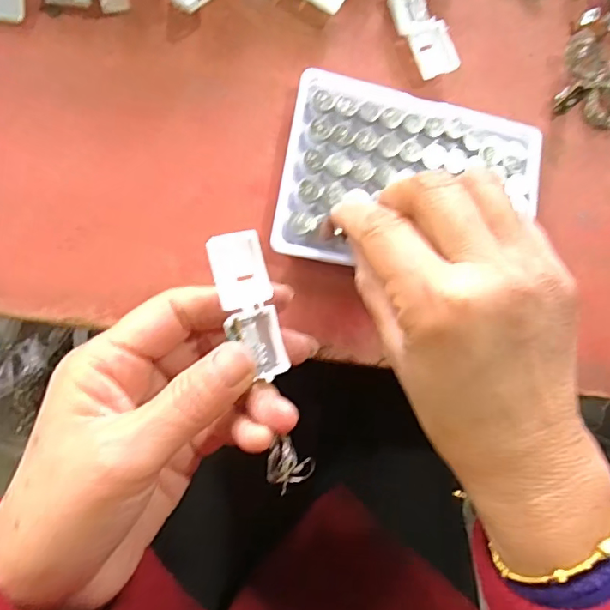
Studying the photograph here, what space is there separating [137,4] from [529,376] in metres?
0.248

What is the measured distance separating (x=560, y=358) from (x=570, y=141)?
6.28 inches

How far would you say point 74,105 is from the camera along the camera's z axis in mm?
242

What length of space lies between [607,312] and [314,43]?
21.0 centimetres

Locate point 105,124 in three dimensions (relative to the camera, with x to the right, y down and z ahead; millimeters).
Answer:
(-94, -85, 243)

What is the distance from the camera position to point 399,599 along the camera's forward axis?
325 millimetres

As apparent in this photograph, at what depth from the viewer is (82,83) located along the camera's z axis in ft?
0.803

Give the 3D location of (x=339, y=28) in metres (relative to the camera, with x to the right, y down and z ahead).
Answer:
(0.018, -0.147, 0.270)

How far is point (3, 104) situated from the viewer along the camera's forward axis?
23.6 centimetres

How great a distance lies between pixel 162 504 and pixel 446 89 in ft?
0.810

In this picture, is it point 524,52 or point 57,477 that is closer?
point 57,477

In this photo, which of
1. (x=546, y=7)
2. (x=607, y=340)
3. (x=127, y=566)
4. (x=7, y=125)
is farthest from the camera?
(x=546, y=7)

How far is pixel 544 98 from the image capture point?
11.18 inches

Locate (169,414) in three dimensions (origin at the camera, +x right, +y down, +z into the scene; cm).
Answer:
(-4.7, 3.8, 17.8)

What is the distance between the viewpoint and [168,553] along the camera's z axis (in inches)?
11.61

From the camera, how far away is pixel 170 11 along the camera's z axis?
0.839 feet

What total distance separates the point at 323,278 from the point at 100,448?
12.4 centimetres

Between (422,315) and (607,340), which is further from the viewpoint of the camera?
(607,340)

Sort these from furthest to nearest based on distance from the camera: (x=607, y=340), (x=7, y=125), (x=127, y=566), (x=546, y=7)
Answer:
1. (x=546, y=7)
2. (x=607, y=340)
3. (x=7, y=125)
4. (x=127, y=566)

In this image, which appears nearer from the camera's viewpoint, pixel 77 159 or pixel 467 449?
pixel 467 449

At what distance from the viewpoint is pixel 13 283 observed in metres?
0.226

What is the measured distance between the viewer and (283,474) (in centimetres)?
20.7

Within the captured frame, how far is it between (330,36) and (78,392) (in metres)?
0.214
